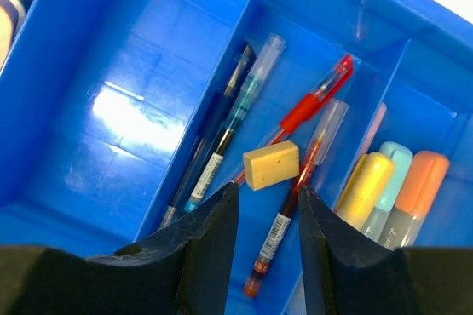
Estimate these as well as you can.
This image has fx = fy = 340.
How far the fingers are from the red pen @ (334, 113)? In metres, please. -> 0.086 metres
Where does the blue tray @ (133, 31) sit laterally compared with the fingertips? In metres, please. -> left 0.084 metres
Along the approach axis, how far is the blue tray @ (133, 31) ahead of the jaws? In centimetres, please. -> 10.3 centimetres
